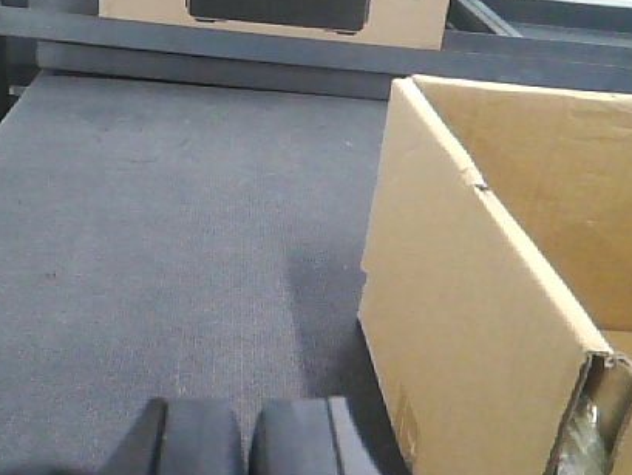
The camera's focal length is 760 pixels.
Input: Assess if the spot at pixel (244, 362) is at a larger distance from the camera than the open-topped carton at (484, 356). If something is missing from the image, reply "n/a".
Output: yes
Input: Compute the depth of the spot at pixel (450, 222) in camera coordinates. Answer in mm.
Output: about 390 millimetres
Input: depth of the spot at pixel (411, 215)
Answer in mm.
Output: about 457 millimetres
